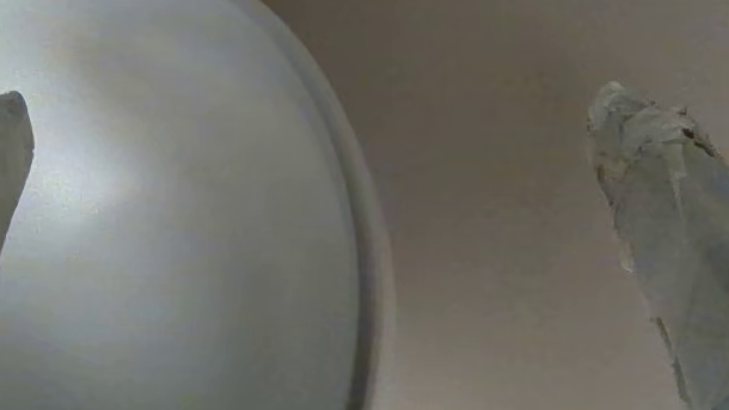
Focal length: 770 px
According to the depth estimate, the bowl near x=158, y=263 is 15.9 cm from the camera.
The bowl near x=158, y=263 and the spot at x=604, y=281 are 8.7 cm apart.
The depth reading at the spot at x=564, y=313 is 15.0 cm.
